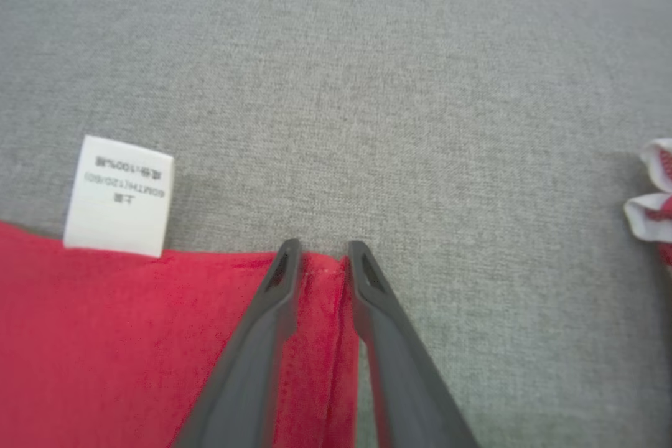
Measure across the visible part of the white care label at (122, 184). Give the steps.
Real span ≈ 3.2 cm
Edges: (111, 250), (130, 144)
Span in pixels = √((130 - 111)² + (250 - 144)²) = 108 px
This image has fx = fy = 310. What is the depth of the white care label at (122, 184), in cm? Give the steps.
Distance = focal length × real span / span in pixels = 310 × 3.2 / 108 = 9.2 cm
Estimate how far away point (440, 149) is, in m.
0.118
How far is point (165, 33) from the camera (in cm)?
14.0
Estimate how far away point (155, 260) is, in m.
0.095
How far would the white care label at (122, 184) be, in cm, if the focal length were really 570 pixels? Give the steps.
Distance = focal length × real span / span in pixels = 570 × 3.2 / 108 = 16.9 cm
